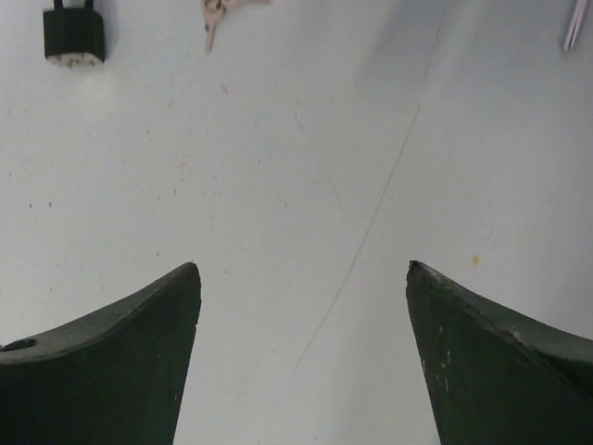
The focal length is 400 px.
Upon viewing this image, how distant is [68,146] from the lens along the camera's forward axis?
0.279 meters

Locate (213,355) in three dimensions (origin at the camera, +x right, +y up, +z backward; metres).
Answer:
(-0.056, -0.091, -0.272)

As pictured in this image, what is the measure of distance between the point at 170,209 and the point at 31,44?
15.2cm

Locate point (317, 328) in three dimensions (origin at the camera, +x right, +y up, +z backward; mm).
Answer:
(14, -69, -258)

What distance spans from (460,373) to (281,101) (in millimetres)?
197

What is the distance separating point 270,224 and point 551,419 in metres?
0.206

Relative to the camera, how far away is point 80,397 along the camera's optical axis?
0.069 metres

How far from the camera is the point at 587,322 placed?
0.748ft

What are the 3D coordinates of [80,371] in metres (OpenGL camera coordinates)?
(-0.037, -0.026, -0.069)

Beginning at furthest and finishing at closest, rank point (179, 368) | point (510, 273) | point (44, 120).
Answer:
point (44, 120)
point (510, 273)
point (179, 368)

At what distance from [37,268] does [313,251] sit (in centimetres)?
20.3

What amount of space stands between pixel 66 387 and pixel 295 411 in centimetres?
22.6

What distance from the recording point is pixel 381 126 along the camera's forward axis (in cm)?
24.1

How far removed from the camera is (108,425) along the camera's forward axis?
7.9 cm

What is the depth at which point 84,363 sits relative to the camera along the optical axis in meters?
0.070

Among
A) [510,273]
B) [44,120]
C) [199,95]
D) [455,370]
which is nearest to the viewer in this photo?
[455,370]

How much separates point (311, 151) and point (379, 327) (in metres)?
0.119

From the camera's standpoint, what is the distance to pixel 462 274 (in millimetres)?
239

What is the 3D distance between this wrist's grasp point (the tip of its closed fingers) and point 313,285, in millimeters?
109

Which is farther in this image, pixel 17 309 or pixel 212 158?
pixel 17 309

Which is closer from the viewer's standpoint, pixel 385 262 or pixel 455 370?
pixel 455 370

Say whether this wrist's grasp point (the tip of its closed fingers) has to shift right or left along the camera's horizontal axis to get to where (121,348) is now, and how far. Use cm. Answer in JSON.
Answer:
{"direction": "left", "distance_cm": 3.9}

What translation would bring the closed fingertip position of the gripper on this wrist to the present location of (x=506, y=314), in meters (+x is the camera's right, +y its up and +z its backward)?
(0.048, -0.004, 0.056)

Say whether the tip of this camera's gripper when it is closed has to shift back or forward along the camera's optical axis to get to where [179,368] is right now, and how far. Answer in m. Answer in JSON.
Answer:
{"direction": "back", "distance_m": 0.027}

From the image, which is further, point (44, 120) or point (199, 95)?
point (44, 120)

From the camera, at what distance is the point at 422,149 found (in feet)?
0.779

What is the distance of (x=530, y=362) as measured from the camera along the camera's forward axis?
66mm
